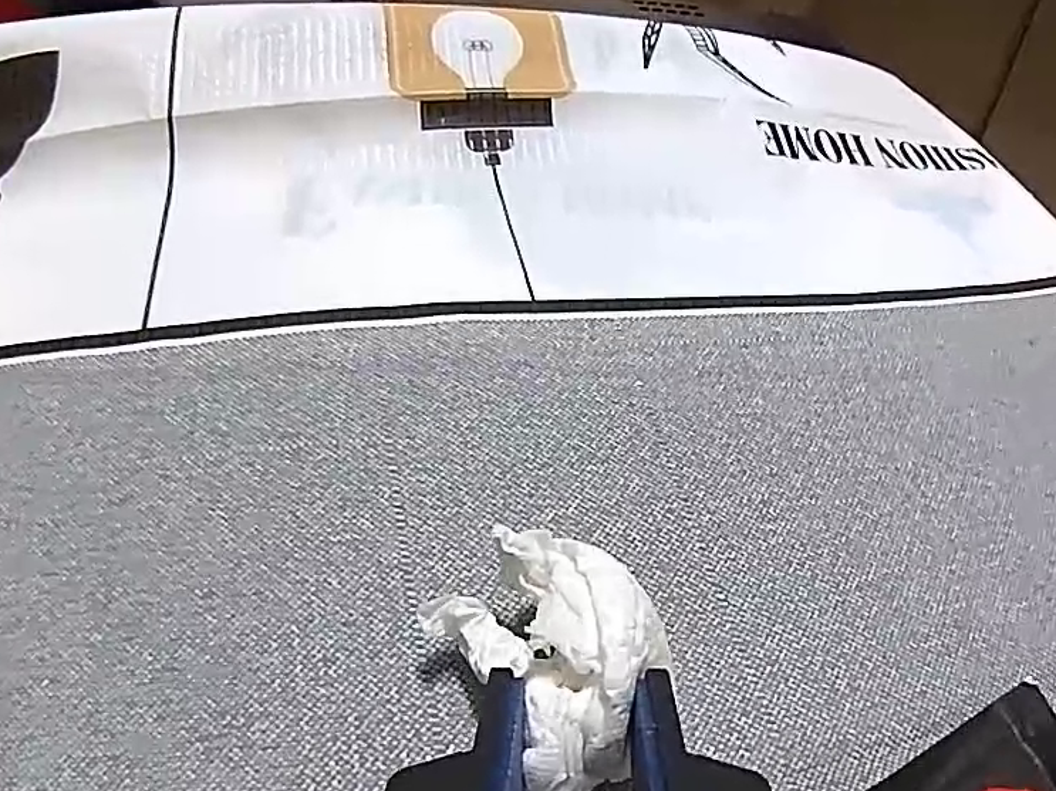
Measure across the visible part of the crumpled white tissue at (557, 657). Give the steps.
Physical span ≈ 4.7 cm
Endpoints: (492, 528), (620, 780)
Span in pixels = √((620 - 492)² + (780 - 528)²) = 283 px
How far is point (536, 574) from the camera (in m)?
0.14
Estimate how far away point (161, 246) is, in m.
0.21
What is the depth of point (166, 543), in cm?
15.5
